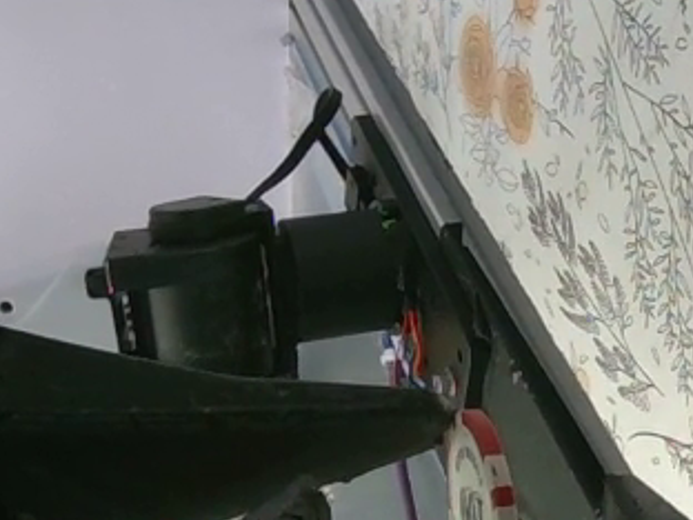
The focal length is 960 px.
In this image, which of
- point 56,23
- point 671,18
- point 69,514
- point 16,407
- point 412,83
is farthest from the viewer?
point 56,23

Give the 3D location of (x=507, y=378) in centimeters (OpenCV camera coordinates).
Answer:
(6.8, 5.0, 39.4)

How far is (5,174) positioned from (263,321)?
390mm

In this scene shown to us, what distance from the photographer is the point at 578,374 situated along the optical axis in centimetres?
32.8

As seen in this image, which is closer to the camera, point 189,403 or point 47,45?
point 189,403

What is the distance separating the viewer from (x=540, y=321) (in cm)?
35.6

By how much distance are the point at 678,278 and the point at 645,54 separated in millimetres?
63

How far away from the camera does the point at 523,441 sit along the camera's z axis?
38.2 centimetres

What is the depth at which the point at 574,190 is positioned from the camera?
315mm

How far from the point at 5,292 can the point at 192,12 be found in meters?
0.28

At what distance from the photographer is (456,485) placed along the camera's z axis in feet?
0.57

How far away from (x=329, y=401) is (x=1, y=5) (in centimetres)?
60.2

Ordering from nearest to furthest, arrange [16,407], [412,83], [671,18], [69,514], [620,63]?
[16,407] < [69,514] < [671,18] < [620,63] < [412,83]

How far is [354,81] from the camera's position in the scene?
1.934 ft

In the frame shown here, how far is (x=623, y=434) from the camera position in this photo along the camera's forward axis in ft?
0.98

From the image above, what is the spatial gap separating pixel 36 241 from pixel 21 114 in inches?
4.40

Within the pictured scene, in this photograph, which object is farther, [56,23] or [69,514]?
[56,23]

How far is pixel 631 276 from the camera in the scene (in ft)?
0.94

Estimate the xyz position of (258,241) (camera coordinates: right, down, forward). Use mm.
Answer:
(-38, -8, 455)

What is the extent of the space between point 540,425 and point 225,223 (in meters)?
0.17

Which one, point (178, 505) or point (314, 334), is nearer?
point (178, 505)

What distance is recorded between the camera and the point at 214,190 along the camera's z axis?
2.699 ft

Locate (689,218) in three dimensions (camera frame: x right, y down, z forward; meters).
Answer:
(0.092, -0.011, 0.251)
